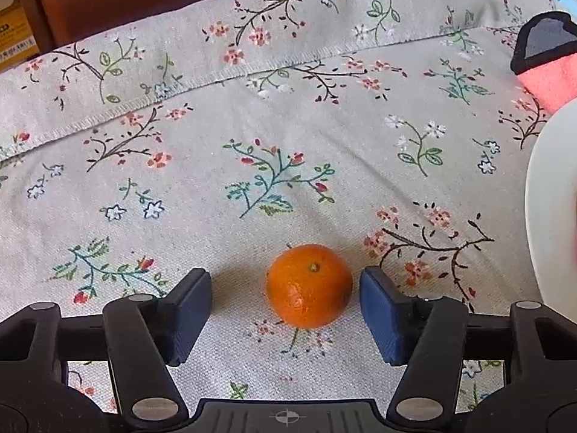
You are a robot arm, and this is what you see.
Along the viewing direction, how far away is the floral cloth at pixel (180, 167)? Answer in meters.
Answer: I'd say 0.208 meters.
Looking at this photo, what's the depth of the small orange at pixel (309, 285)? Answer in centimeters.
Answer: It's about 14.7 centimeters away.
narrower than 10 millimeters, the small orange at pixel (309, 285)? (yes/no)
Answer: no
